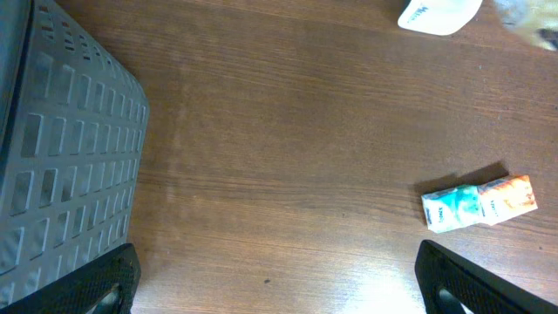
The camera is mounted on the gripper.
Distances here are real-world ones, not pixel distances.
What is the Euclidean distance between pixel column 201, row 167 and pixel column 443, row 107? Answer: 0.374 metres
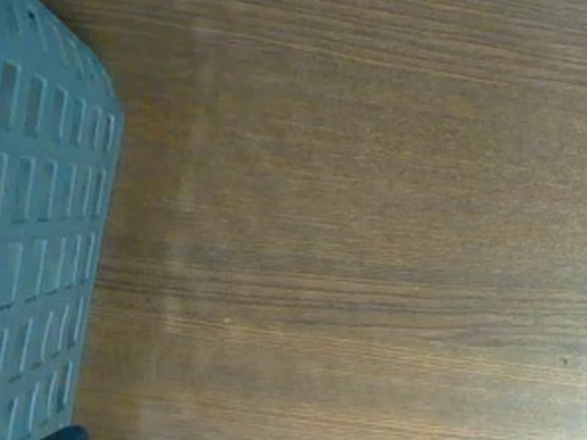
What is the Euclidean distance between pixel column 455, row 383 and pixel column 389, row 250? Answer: 0.096 metres
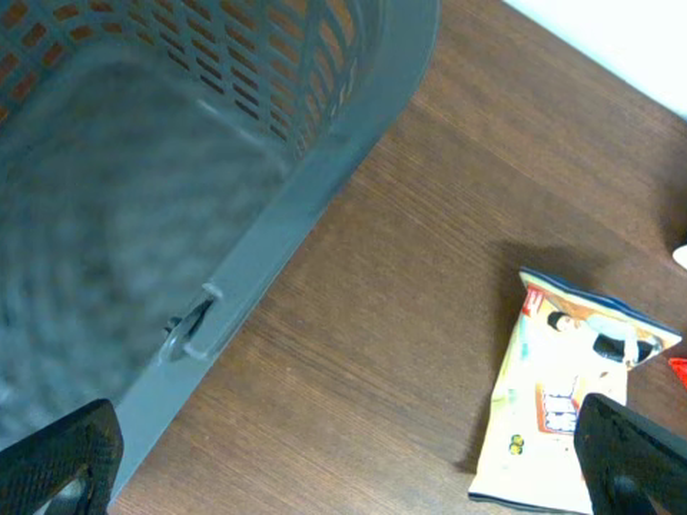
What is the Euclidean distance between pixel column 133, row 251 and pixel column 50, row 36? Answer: 0.175 metres
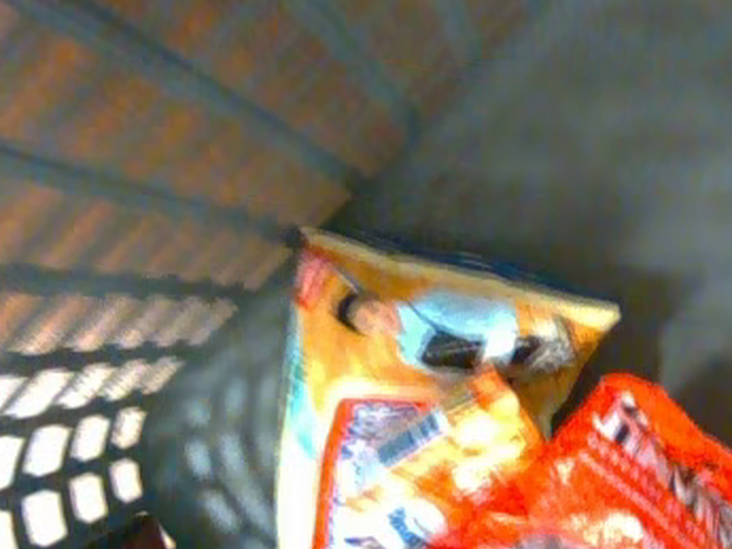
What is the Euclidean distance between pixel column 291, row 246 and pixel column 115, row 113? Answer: 0.136 metres
